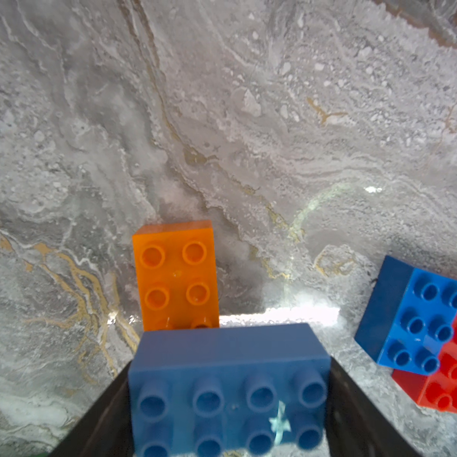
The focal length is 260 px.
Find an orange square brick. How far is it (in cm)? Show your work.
Pixel: (173, 248)
Opposite edges: (137, 279), (216, 273)
Apparent size = sqrt((216 - 137)**2 + (279 - 273)**2) = 79 px
Actual size ~ 3.1 cm
Distance from the camera = focal length * actual size / apparent size = 260 * 3.1 / 79 = 10.2 cm
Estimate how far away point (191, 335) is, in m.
0.093
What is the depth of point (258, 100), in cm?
11.5
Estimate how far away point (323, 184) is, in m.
0.125
